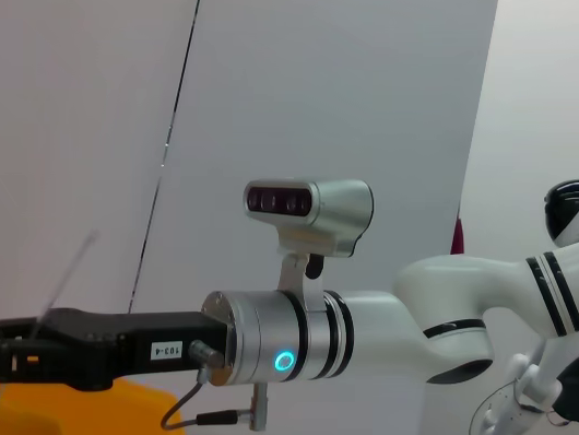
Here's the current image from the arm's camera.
Q1. Camera distance of point (559,49)? Round it. Use a full sentence.
A1. Point (559,49) has a depth from the camera of 2.4 meters.

Q2. What distance separates the lighter wall seen at (576,58) from the camera? Round it. Use a full sentence.
A2. The z-distance from the camera to the lighter wall seen at (576,58) is 2.4 meters.

Q3. Give me the range from the camera to point (288,418). Round it. Use a full sentence.
A3. The camera sees point (288,418) at a depth of 0.8 meters.

Q4. depth of point (309,411)
Round it. Use a full sentence.
A4. The estimated depth of point (309,411) from the camera is 0.8 meters.

Q5. Estimate the camera's range to point (352,112). Round it. Use a full sentence.
A5. Point (352,112) is at a depth of 0.9 meters.

Q6. Roughly how much farther back than point (563,376) is point (522,50)? Round it. Use a full sentence.
A6. Point (522,50) is farther from the camera than point (563,376) by 0.4 meters.

